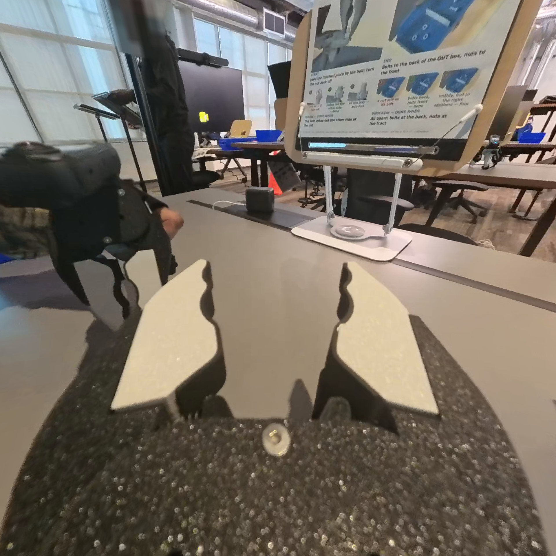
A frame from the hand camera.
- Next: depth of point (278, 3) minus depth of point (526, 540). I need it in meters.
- 4.81 meters.
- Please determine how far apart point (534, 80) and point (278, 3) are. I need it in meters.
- 5.32 meters.
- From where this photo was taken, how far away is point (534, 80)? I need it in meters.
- 4.52 meters.
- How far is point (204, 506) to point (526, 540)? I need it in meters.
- 0.06 meters.
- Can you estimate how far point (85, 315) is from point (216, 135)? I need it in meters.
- 5.02 meters.
